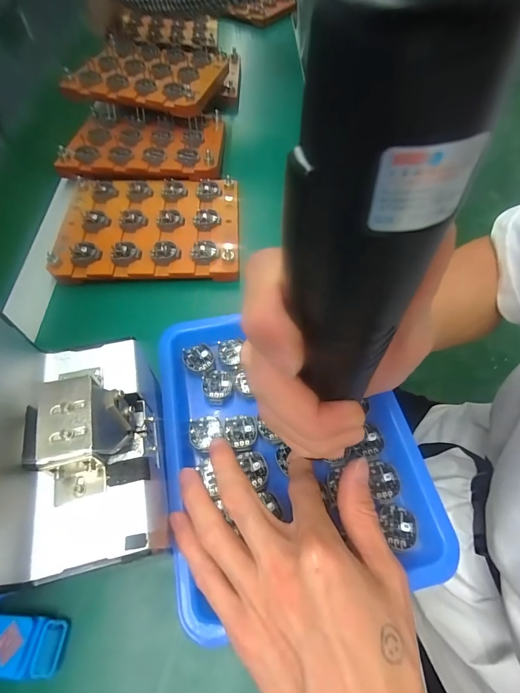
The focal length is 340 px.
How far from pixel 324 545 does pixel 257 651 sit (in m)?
0.06

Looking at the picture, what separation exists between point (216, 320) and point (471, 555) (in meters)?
0.34

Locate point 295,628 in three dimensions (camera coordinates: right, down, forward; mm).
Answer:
(16, 127, 154)

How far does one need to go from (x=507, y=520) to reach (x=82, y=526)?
11.60 inches

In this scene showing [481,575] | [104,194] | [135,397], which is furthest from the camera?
[104,194]

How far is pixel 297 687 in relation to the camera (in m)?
0.15

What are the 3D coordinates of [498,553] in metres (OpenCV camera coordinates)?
(0.186, 0.162, 0.265)

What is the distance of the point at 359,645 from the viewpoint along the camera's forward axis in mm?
145

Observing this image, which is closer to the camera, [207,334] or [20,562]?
[20,562]

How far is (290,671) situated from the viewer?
0.15 metres

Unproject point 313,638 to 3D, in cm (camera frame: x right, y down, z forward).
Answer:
(2.3, 12.8, 14.9)

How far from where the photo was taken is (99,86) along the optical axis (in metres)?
0.46

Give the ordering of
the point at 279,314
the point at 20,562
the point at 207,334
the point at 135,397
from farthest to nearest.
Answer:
the point at 207,334 > the point at 135,397 > the point at 20,562 > the point at 279,314

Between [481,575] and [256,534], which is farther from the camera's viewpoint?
[481,575]

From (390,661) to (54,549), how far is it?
157mm

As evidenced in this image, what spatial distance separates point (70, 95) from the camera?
471mm

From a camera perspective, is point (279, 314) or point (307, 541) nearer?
point (279, 314)

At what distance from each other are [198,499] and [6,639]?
0.432 feet

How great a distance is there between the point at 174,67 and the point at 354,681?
668 mm

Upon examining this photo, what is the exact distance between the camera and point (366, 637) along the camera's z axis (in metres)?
0.15

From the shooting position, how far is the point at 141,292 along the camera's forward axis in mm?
359

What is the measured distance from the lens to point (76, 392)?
0.17 metres

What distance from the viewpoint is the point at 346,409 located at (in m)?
0.14
